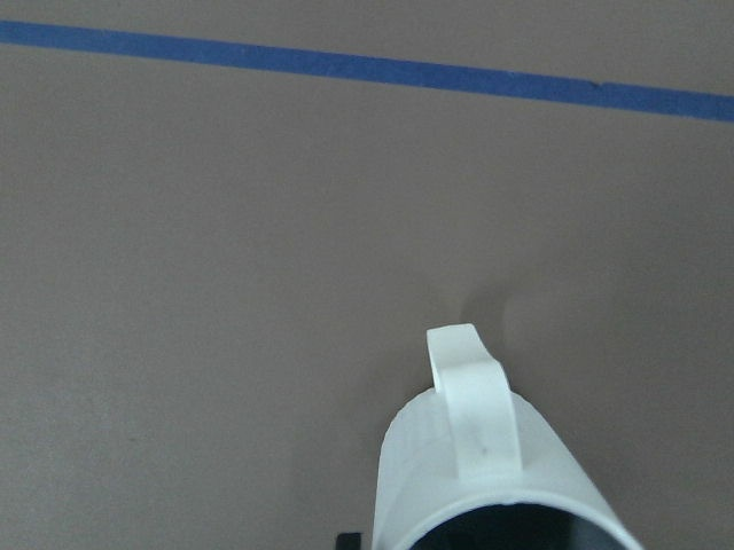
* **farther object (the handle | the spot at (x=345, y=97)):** The spot at (x=345, y=97).
